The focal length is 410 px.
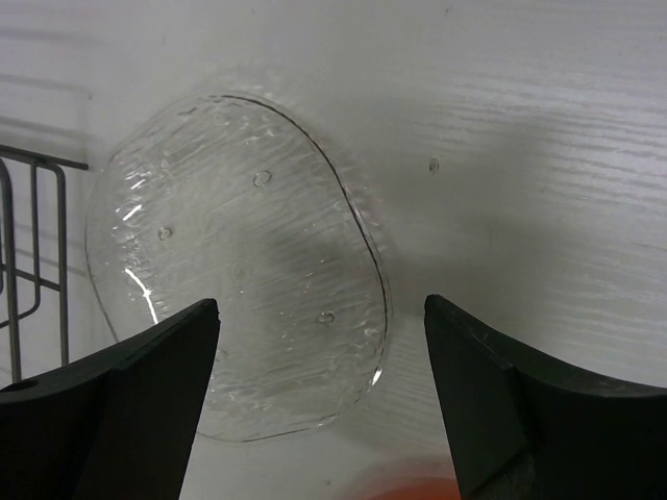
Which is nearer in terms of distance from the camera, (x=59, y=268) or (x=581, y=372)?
(x=581, y=372)

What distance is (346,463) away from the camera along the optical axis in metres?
0.192

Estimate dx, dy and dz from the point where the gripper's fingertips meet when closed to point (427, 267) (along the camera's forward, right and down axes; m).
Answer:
(0.010, 0.041, -0.014)

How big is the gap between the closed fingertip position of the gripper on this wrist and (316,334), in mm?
39

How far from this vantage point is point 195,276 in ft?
0.669

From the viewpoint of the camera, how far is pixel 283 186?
0.176 metres

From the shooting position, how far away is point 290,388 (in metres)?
0.196

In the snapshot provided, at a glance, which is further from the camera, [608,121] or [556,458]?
[608,121]

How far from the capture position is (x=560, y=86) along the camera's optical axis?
0.131 m

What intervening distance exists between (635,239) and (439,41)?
3.65 inches

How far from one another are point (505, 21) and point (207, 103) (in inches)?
4.84

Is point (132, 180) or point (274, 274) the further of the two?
point (132, 180)

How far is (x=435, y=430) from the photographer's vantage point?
0.172m

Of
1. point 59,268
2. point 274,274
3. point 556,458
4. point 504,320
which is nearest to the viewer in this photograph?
point 556,458

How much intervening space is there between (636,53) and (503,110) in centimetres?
3.9

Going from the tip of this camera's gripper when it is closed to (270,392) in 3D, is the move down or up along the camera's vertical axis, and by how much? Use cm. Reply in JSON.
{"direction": "down", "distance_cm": 4.9}

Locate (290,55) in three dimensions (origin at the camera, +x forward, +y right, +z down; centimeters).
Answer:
(16.3, -1.8, -7.9)

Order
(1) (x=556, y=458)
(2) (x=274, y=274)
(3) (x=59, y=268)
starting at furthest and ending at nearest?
(3) (x=59, y=268) > (2) (x=274, y=274) > (1) (x=556, y=458)

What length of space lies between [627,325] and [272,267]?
13.7cm

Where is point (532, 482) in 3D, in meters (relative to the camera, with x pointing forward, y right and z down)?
(0.071, 0.034, 0.040)

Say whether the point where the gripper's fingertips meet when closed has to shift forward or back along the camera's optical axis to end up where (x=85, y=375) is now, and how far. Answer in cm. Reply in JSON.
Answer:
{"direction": "back", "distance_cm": 6.9}

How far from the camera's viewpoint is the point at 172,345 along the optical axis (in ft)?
0.350

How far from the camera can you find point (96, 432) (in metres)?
0.074

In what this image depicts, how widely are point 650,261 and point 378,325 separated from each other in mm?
97

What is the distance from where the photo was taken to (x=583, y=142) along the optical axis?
13.2 centimetres

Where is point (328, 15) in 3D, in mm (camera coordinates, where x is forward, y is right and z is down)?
(155, -3, -90)

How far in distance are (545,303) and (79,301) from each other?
246 mm
